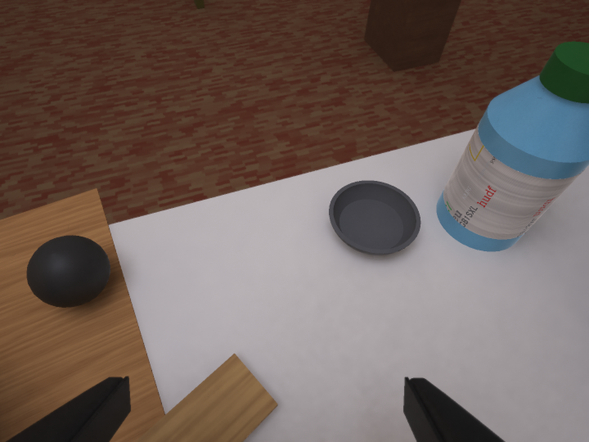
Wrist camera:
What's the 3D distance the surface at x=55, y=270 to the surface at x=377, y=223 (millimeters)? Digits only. 193
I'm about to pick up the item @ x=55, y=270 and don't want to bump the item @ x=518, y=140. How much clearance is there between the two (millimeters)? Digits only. 214
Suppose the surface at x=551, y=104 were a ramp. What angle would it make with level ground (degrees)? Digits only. 55
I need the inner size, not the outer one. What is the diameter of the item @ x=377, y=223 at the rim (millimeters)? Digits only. 55
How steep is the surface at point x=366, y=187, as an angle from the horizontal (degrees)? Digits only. 66
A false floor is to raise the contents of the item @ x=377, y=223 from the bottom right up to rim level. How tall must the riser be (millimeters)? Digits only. 11
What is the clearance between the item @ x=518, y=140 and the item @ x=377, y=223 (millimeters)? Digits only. 19
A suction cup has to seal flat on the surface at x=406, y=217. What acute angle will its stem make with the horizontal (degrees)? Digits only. 30
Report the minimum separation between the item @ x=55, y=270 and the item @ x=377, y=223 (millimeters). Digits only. 135
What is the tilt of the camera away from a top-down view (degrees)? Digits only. 36
